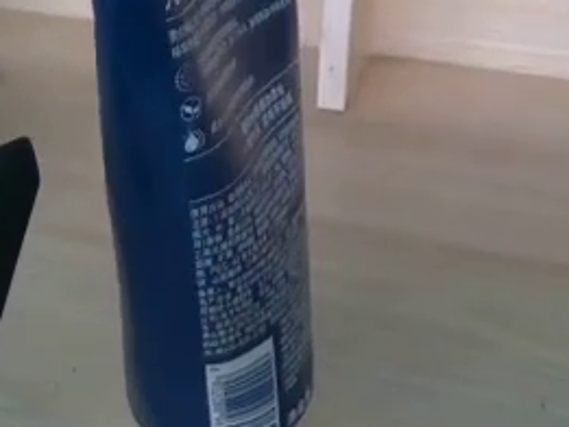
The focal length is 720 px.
Locate a tube with one point.
x=206, y=123
